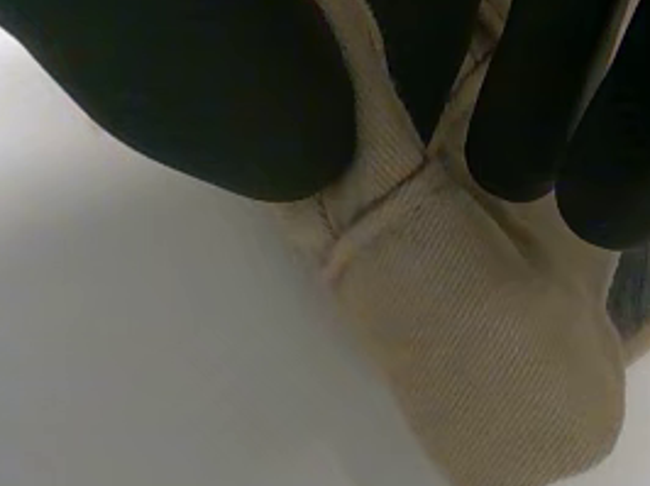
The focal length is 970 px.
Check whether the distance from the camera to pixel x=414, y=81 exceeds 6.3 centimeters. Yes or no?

Yes.

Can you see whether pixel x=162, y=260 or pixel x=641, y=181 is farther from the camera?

pixel x=162, y=260

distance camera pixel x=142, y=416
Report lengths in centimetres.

14.9

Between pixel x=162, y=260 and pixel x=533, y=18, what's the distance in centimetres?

6.9

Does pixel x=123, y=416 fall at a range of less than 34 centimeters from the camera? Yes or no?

Yes.

